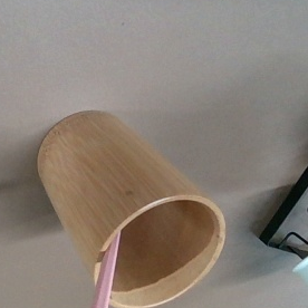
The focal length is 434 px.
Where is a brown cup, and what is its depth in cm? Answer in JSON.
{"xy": [129, 210], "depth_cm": 22.6}
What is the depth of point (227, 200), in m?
0.43
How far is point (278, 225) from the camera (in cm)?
46.4
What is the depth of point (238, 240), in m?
0.47
